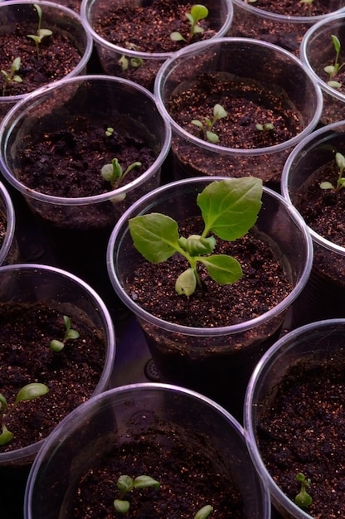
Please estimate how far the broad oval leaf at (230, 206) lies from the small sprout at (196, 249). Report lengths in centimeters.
About 2.2 centimeters.
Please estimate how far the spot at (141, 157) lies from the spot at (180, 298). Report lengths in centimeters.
About 8.6 centimeters.
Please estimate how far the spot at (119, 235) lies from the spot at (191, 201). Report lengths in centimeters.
About 4.4 centimeters.
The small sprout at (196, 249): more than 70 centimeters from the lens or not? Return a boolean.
False
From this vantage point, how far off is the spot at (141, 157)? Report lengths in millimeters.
About 406 millimeters.
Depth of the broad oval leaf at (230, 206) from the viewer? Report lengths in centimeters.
About 33.5 centimeters.
